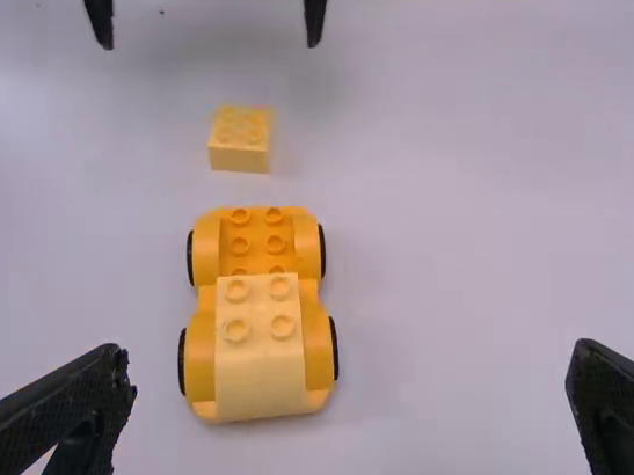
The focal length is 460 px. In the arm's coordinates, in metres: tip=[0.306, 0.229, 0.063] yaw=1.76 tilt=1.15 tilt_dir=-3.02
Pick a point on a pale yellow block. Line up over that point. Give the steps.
Pale yellow block: pixel (260, 349)
Going straight down, the gripper lands at: (315, 463)
Error right in the image ≈ -0.023 m
Error up in the image ≈ 0.030 m
Image right, in the arm's axes = (cos(yaw), sin(yaw)) = (cos(1.76), sin(1.76)) = (-0.188, 0.982)
Image up, in the arm's axes = (-sin(yaw), cos(yaw)) = (-0.982, -0.188)
Move = error right × image right + error up × image up = -0.023 × (-0.188, 0.982) + 0.030 × (-0.982, -0.188) = (-0.025, -0.028) m
Target = tip + move = (0.306, 0.229) + (-0.025, -0.028) = (0.281, 0.201) m
Length of the move = √((-0.025)² + (-0.028)²) = 0.038 m
Lined up to begin with (within 0.02 m)? 0.038 ≥ 0.02, so no
